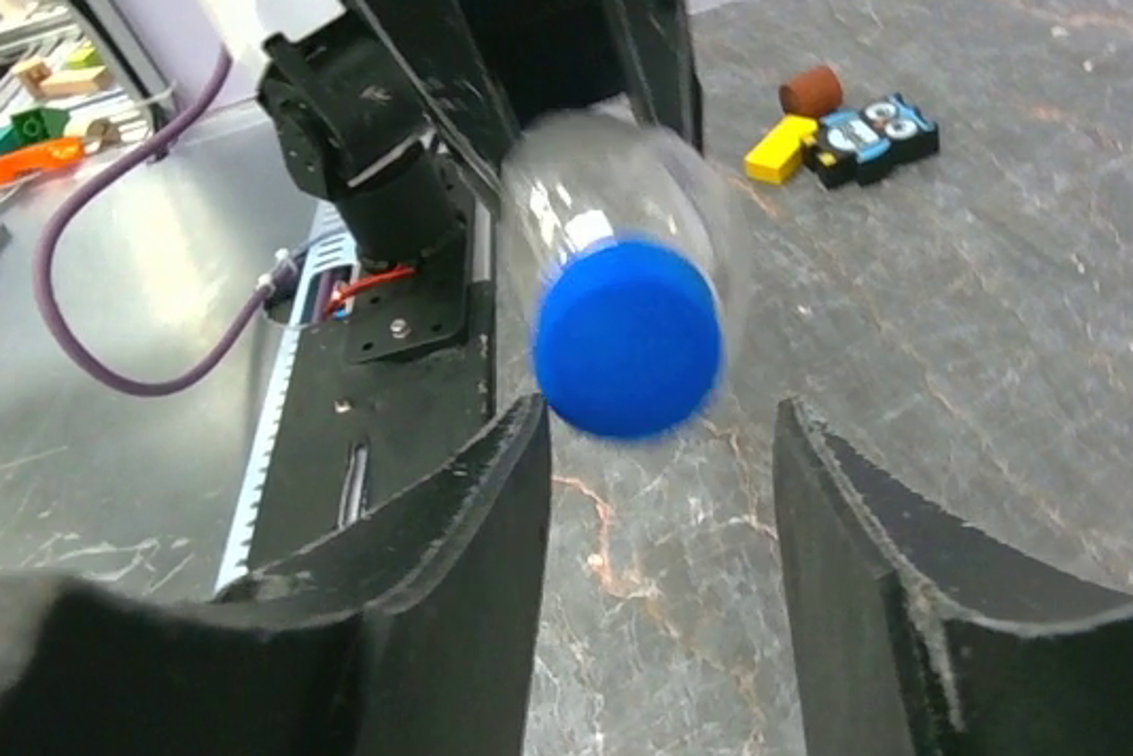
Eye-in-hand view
**Is the blue cap located at 629,345 thinner than 0.47 inches across? Answer yes or no.**
No.

**Where the bottle located at 622,255 currently is, that's where the blue cap located at 629,345 should go; what's the move in the camera's left/right, up/down and forward/back directions? (Unit: inches)**
Left 0.0 inches, up 0.5 inches, forward 0.1 inches.

